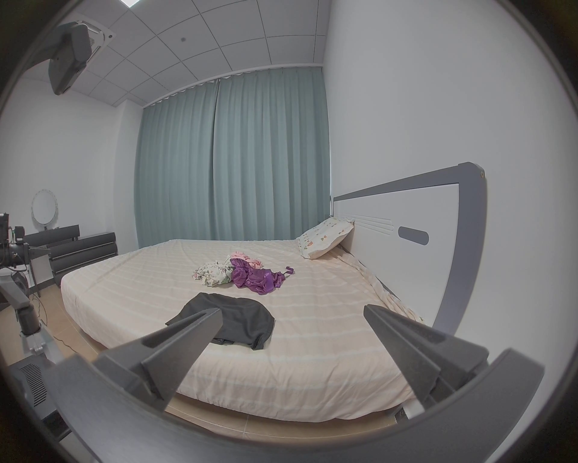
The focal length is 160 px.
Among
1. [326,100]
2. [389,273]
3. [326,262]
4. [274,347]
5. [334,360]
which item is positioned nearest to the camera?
[334,360]

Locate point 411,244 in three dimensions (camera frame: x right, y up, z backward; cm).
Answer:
(39.8, -4.2, -42.5)

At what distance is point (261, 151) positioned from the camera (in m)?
1.889

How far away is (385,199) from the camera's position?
59.7cm

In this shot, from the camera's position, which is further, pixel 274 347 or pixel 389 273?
pixel 389 273

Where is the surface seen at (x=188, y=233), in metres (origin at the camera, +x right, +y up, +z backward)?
(-1.505, -0.027, -2.109)

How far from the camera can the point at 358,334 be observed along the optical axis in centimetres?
37.4

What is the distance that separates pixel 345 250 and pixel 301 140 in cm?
153.0

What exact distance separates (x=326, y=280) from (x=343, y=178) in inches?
37.43

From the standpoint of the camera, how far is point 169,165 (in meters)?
1.964

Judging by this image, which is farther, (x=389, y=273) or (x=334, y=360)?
(x=389, y=273)

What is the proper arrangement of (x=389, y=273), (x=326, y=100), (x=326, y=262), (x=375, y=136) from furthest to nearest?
(x=326, y=100)
(x=326, y=262)
(x=375, y=136)
(x=389, y=273)

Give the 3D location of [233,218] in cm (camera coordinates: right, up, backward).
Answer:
(-73.9, 17.5, -203.9)

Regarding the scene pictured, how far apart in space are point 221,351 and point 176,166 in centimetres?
260.5

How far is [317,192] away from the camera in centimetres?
196.2

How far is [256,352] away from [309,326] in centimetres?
17.7

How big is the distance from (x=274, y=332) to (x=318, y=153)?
1992 millimetres

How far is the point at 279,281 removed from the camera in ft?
2.369

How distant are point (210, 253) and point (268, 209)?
98.9 centimetres

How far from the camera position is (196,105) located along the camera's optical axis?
71.00 inches

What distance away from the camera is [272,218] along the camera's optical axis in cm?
200.9

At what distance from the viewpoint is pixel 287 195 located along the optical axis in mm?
1962
